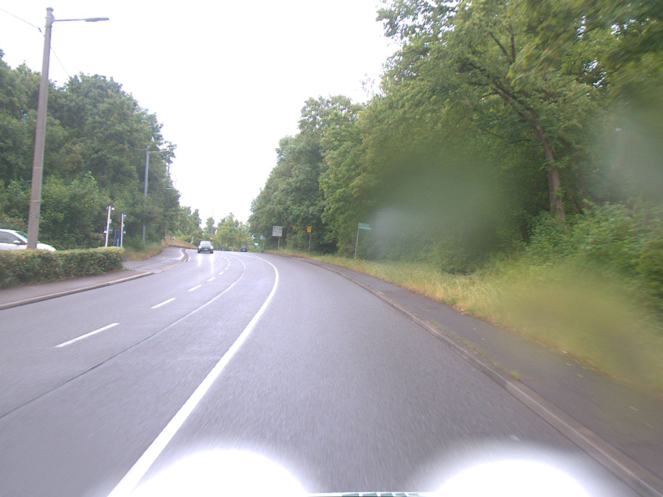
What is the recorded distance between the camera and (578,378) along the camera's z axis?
731cm

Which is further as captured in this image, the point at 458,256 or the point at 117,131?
the point at 117,131

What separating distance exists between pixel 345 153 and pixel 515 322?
39.3 m

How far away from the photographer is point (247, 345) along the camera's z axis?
34.2 feet

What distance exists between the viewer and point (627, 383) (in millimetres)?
7155

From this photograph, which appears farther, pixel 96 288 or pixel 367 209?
pixel 367 209

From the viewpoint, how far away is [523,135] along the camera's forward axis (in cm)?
2367

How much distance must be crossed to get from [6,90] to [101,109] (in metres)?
6.65

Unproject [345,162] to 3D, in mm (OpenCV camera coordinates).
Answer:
(1021, -5898, 48067)

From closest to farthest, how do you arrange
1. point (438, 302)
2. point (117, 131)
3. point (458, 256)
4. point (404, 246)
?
point (438, 302) → point (458, 256) → point (404, 246) → point (117, 131)

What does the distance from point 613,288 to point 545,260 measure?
19.4 ft

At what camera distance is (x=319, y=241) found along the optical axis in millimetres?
73197

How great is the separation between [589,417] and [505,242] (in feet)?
60.2

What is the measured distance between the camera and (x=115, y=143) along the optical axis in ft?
173

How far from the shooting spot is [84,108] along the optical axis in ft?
182

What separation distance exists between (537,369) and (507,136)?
15.2 meters

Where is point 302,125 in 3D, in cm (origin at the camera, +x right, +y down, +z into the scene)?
(-320, -1291, 7357)

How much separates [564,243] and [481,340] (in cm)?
1151

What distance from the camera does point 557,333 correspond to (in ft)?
32.4

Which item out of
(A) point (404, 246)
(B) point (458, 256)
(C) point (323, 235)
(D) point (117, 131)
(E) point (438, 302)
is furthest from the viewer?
(C) point (323, 235)

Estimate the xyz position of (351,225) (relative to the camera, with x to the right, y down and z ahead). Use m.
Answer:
(1.46, -1.63, 48.69)

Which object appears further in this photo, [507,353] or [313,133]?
[313,133]

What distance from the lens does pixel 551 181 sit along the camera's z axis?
2374 centimetres
